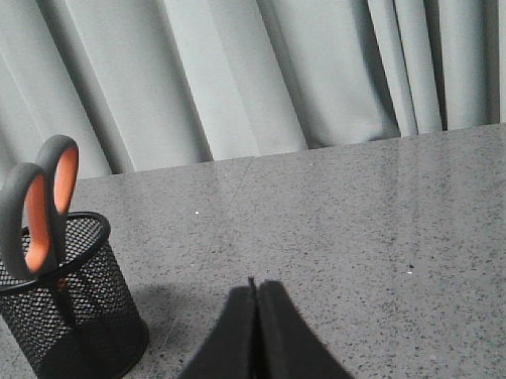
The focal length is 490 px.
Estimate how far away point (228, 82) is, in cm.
60.6
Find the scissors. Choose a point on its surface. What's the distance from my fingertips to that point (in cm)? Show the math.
Where the fingertips would meet: at (260, 321), depth ≈ 11.7 cm
Scissors: at (39, 187), depth ≈ 25.8 cm
Forward = object depth - fingertip depth = 25.8 - 11.7 = 14.1 cm
Right of the fingertips ≈ -11.4 cm
Down from the fingertips ≈ -3.1 cm
Total distance = √(forward² + right² + down²) = √(14.1² + (-11.4)² + (-3.1)²) = 18.4 cm
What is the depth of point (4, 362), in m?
0.382
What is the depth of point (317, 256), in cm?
41.4
